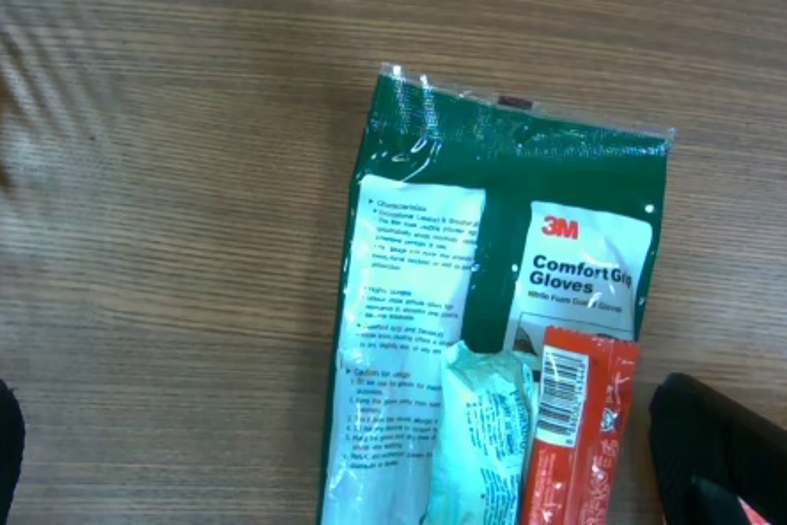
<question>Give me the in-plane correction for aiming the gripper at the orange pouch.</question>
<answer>Right by 2.9 in; down by 4.0 in.</answer>
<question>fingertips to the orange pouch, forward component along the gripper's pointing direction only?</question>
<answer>2.5 in.</answer>
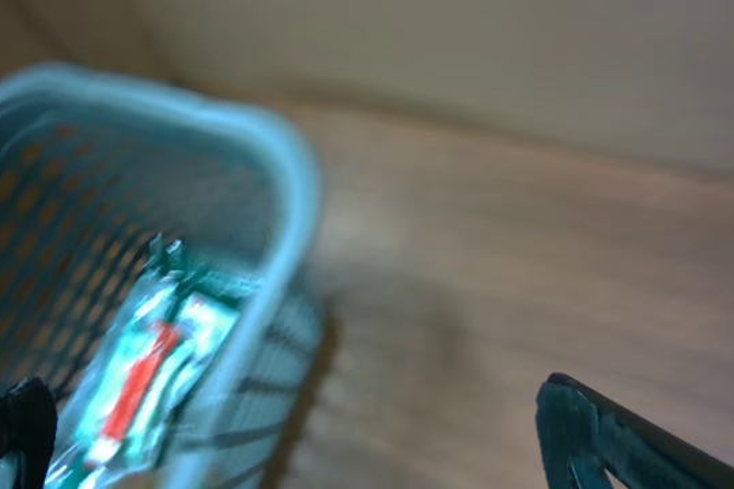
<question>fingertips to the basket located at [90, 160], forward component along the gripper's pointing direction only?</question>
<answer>13.0 in.</answer>
